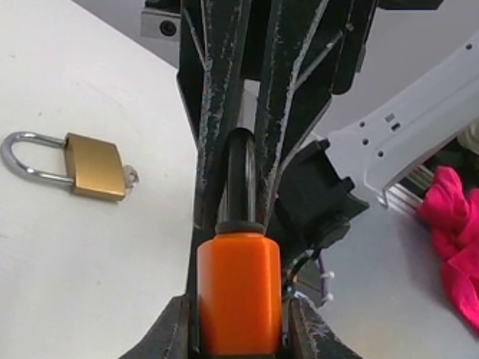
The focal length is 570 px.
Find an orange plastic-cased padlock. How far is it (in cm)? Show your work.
Pixel: (240, 309)
Opposite edges: (239, 231), (239, 355)
Size in the image = 355 - 231 = 124 px
Actual size: about 2.7 cm
Depth = focal length * actual size / size in the image = 570 * 2.7 / 124 = 12.4 cm
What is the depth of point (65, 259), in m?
0.467
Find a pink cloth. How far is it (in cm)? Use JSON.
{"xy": [475, 230], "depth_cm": 90.8}
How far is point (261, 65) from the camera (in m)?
0.151
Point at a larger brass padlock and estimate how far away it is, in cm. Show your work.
Pixel: (96, 173)
Opposite edges: (2, 144), (138, 180)
Size in the image = sqrt((138 - 2)^2 + (180 - 144)^2) = 141 px
Actual size: about 13.1 cm
Depth = focal length * actual size / size in the image = 570 * 13.1 / 141 = 53.0 cm
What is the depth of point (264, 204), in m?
0.139
